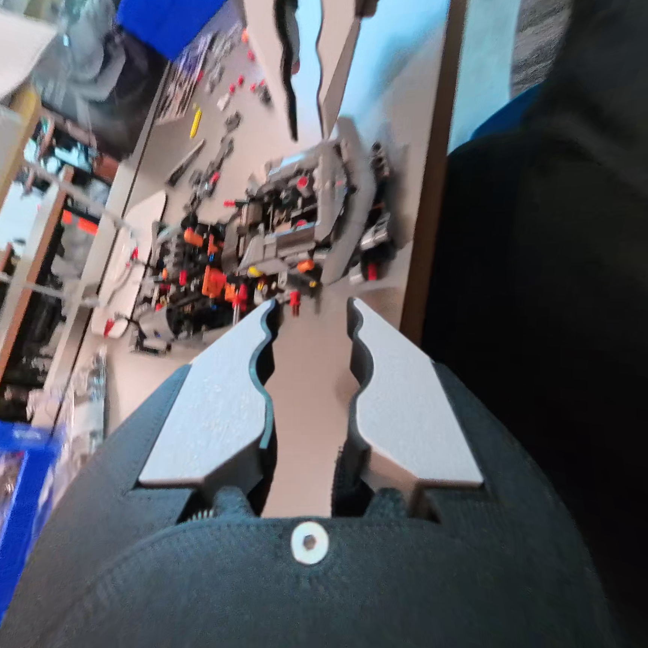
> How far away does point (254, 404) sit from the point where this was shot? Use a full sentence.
The z-distance from the camera to point (254, 404) is 7.8 cm.
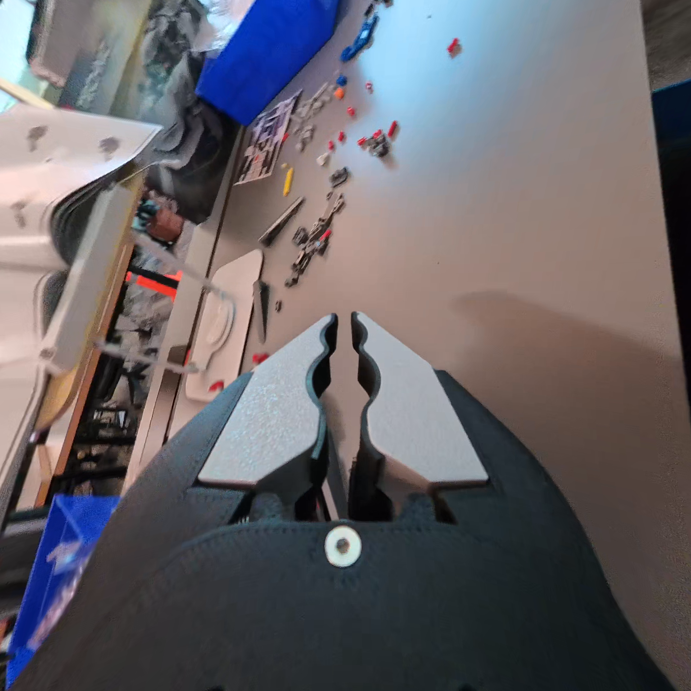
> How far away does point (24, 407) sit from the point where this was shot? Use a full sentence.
The z-distance from the camera to point (24, 407) is 26.4 cm.
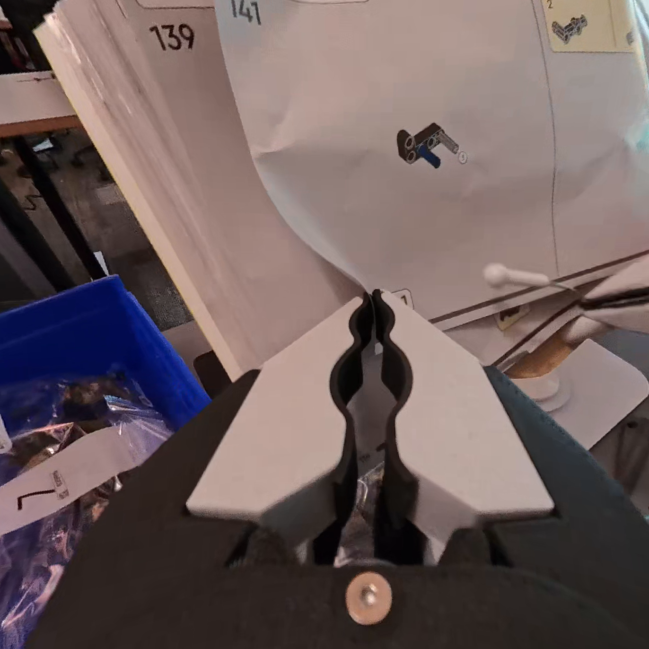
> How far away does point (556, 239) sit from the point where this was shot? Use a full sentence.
The z-distance from the camera to point (556, 239) is 17.0 cm.
